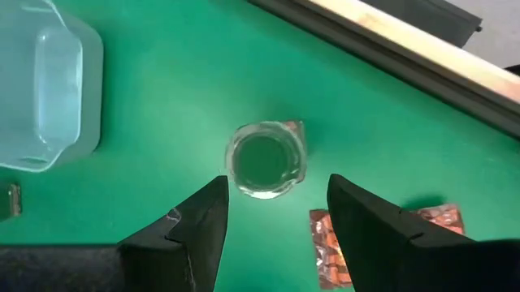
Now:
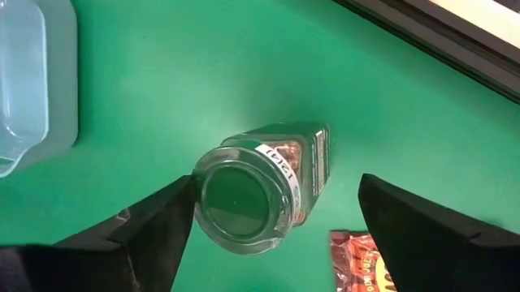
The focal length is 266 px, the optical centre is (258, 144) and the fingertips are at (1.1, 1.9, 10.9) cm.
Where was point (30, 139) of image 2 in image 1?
[63, 142]
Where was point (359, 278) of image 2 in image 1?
[334, 249]
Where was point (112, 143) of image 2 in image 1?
[128, 149]
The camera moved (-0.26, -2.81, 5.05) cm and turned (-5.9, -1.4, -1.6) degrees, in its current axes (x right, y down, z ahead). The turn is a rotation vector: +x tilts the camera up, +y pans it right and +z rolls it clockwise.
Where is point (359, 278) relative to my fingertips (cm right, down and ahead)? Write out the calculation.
Same point in image 1: (334, 249)
Lens distortion: small
Corrected for the turn = (334, 249) rotated by (5.9, 1.4, 1.6) degrees = (336, 221)
Disparity in y = 221 - 278 = -57 px
Pixels from centre = 221 - 144 = 77 px
Depth = (focal length × move down - pixels from centre × move ahead) / disparity = (266 × (-2.81) - 77 × 5.05) / (-57) = (-747.46 - 388.85) / (-57) = -1136.31 / (-57) = 19.9 cm
Right of the camera ≈ 7.7 cm
Down from the camera ≈ 10.1 cm
Offset = (right, down, depth) - fingertips = (7.7, 10.1, 19.9) - (1.1, 1.9, 10.9) = (6.6, 8.2, 9.0) cm
Would closing now pinch that exact spot? no
